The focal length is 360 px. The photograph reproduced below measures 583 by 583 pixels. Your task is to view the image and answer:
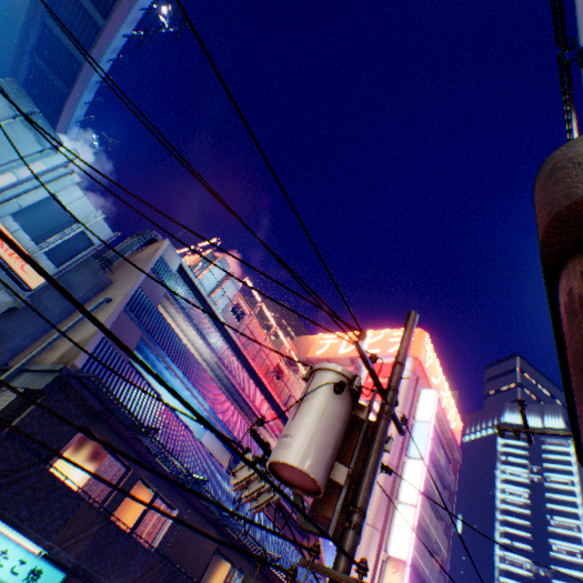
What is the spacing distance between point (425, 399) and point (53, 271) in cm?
2961

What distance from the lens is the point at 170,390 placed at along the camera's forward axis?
262 cm

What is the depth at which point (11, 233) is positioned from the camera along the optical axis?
11023mm

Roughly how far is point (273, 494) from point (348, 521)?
1.57m

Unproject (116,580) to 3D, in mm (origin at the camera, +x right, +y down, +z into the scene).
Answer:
(-4752, 7828, 9747)

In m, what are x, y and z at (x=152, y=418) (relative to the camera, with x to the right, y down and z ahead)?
(-4.53, 4.14, 11.70)

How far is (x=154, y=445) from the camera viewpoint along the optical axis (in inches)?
442

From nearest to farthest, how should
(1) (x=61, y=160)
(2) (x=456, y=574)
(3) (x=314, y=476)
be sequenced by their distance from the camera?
(3) (x=314, y=476)
(1) (x=61, y=160)
(2) (x=456, y=574)

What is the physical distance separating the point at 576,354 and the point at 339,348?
37.9m

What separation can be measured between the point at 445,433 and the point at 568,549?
45122 mm

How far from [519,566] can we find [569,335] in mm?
80415

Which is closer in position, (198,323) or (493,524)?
(198,323)

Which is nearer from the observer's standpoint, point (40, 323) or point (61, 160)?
point (61, 160)

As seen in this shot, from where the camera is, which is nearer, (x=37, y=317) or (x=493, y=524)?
(x=37, y=317)

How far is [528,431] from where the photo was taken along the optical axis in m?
6.99

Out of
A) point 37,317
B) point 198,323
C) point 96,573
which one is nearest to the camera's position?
point 96,573

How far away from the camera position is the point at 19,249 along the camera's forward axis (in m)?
2.12

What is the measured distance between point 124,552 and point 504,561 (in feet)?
247

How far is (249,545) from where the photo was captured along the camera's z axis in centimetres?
1344

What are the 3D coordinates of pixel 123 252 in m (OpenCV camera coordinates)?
(-8.86, -2.05, 18.88)

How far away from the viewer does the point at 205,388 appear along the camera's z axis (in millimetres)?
15984

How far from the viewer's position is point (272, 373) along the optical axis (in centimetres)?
2649

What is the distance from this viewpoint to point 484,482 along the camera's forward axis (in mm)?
71296
